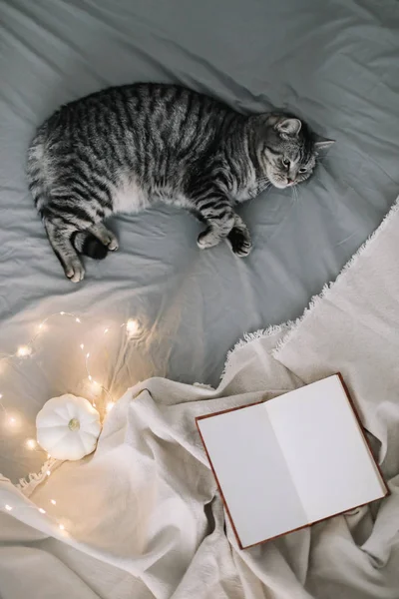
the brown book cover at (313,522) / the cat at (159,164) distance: 0.7 m.
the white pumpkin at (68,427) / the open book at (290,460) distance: 0.4 m.
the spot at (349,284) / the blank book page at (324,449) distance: 0.3 m.
